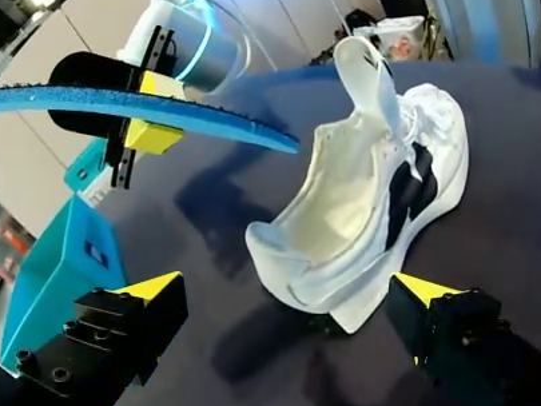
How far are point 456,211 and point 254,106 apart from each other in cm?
54.7

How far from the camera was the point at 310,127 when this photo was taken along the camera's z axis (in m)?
0.467

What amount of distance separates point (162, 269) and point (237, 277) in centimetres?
16.4

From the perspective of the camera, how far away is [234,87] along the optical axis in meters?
0.876

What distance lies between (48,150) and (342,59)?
2.407 metres

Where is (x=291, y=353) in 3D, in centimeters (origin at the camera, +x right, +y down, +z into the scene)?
(1.8, 14.1, 23.7)

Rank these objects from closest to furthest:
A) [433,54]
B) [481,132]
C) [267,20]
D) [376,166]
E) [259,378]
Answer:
1. [376,166]
2. [259,378]
3. [481,132]
4. [433,54]
5. [267,20]

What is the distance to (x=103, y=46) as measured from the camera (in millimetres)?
1570

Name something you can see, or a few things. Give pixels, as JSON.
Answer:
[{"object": "shoe", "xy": [364, 205]}]

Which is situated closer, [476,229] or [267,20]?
[476,229]

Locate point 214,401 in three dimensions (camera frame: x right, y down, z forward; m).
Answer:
(-0.060, 0.207, 0.236)

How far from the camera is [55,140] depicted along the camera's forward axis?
172.3cm

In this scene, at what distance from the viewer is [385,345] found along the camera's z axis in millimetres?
198

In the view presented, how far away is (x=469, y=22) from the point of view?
0.465m

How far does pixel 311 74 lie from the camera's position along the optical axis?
621mm

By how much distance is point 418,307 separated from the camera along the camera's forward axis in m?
0.081

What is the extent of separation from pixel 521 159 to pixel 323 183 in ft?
0.734

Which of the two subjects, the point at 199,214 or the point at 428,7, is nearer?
the point at 199,214
